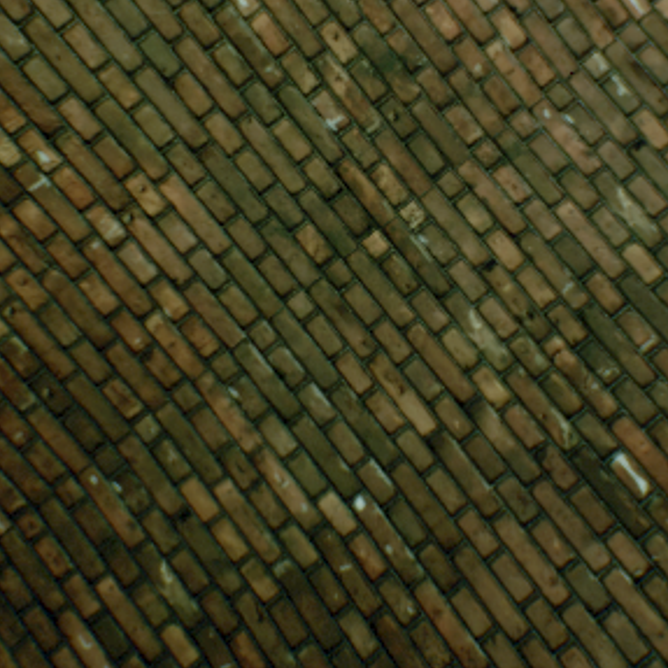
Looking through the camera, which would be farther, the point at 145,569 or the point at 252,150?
the point at 145,569

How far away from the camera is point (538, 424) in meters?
2.78

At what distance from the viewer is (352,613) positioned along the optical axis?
112 inches

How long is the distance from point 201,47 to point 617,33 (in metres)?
1.60

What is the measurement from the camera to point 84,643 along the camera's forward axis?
2981mm

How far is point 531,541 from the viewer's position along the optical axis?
275 cm

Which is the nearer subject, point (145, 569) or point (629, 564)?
point (629, 564)

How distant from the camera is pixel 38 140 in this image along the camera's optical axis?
8.67 feet

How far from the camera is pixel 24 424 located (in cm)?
290

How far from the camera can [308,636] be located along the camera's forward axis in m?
2.88

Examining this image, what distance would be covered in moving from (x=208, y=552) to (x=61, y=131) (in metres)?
1.63

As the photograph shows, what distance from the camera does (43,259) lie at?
278cm

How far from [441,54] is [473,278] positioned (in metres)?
0.86

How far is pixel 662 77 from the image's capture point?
270 centimetres

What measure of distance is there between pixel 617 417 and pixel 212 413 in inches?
58.5

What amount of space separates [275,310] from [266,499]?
2.27ft

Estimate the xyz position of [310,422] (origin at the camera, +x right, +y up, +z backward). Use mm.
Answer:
(-80, -305, -2874)

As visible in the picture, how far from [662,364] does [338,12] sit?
1.76 meters

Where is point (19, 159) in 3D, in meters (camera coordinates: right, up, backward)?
(-1.12, 0.64, -2.66)

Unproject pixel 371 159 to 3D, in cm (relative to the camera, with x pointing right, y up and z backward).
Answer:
(15, 67, -276)

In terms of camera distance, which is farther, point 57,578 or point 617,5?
point 57,578
